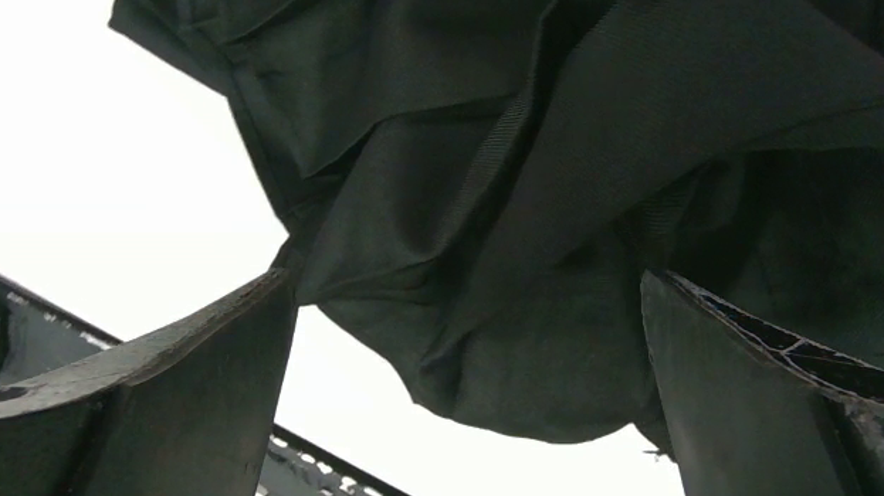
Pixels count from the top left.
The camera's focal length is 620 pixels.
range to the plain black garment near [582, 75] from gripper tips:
2.3 in.
